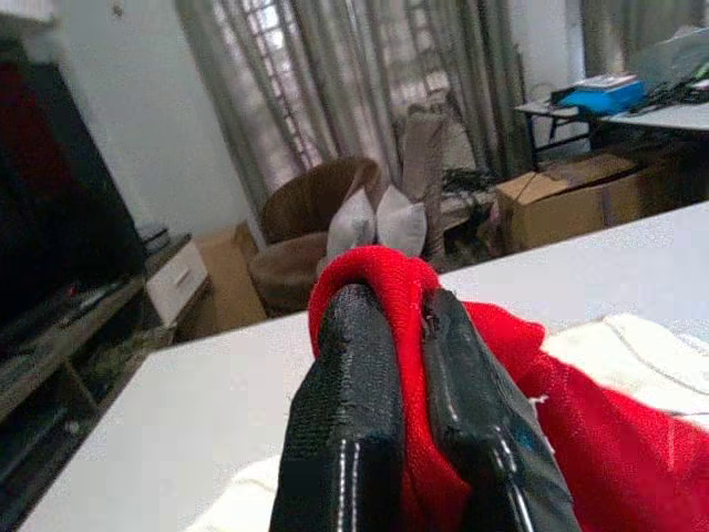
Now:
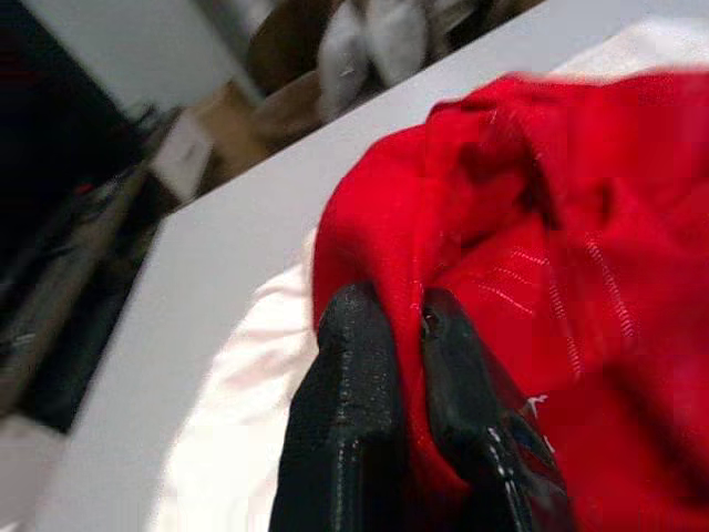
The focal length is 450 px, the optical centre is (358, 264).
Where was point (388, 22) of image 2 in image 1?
[396, 216]
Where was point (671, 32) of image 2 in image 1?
[644, 324]
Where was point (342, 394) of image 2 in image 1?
on the gripper
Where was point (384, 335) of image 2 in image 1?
on the gripper
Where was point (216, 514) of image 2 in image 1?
out of view
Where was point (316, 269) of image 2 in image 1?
on the gripper
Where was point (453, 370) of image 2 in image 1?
on the gripper
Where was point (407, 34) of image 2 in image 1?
[411, 230]
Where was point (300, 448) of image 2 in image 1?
on the gripper
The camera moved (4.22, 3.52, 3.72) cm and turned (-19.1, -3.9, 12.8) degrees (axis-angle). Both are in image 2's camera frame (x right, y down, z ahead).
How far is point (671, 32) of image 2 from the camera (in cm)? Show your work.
Match in image 1: (644, 324)
Lens distortion: small
Corrected for the turn = (644, 324) rotated by (19.1, 3.9, -12.8) degrees = (690, 98)
Disparity in y = 98 - 32 = 66 px
Pixels from centre = 98 - 264 = -166 px
Depth = (focal length * move down - pixels from centre * move ahead) / disparity = (450 * 3.52 - (-166) * 3.72) / 66 = (1584 - (-617.52)) / 66 = 2201.52 / 66 = 33.4 cm
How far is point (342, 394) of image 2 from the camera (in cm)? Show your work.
Match in image 1: it moves with the camera, so can't triangulate
Depth by eye ~ 6.1 cm
